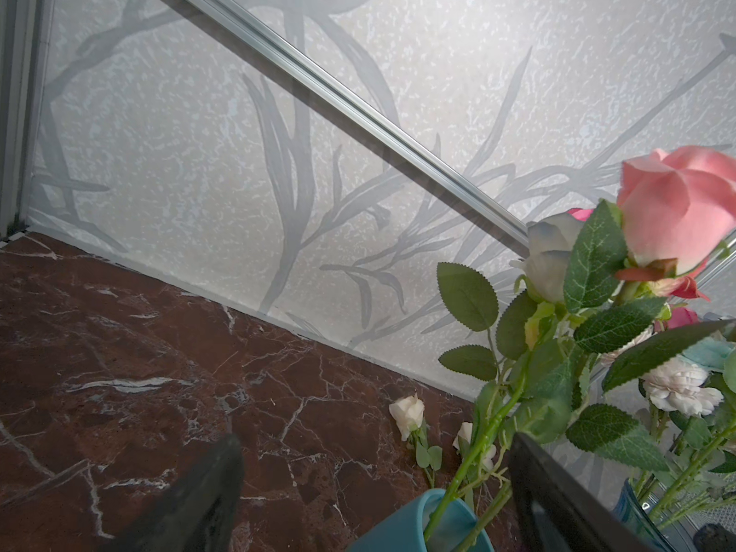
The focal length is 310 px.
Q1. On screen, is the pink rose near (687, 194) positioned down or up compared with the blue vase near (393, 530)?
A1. up

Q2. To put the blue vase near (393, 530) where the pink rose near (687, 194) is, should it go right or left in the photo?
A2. right

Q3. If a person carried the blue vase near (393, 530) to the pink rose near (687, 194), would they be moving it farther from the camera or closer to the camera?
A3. closer

